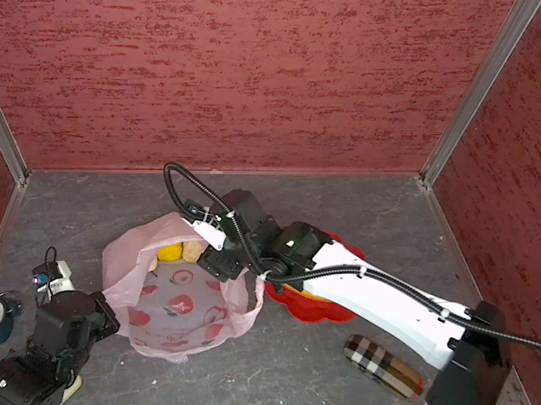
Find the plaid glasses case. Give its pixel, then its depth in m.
(386, 369), 0.845 m
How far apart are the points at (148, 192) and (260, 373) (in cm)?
57.6
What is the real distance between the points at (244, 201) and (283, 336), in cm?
45.8
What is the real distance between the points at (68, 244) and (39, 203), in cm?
17.0
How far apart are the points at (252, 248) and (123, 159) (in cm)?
75.0
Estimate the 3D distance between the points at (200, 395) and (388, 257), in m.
0.568
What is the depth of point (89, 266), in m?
1.038
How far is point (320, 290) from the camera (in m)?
0.550
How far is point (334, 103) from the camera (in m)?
1.080
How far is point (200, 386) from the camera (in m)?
0.862
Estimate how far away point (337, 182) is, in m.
1.227
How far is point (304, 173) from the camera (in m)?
1.260
